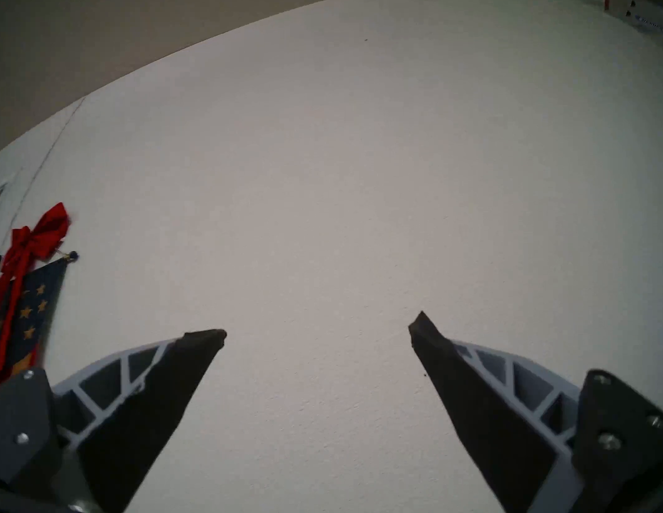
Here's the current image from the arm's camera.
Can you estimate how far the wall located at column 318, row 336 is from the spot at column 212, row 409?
0.177 m
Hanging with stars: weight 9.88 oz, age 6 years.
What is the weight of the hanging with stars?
The hanging with stars weighs 9.88 oz.
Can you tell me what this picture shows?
Two dark-tipped gripper fingers with grey ribbed sides reach up in front of a pale wall, with a ribbon bow and a dark blue hanging with stars at the left edge.
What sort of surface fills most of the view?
Most of the view is a plain, pale, off-white wall.
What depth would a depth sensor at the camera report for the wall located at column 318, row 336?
0.423 m
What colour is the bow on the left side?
The bow is red.
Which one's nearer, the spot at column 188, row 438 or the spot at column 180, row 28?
the spot at column 188, row 438
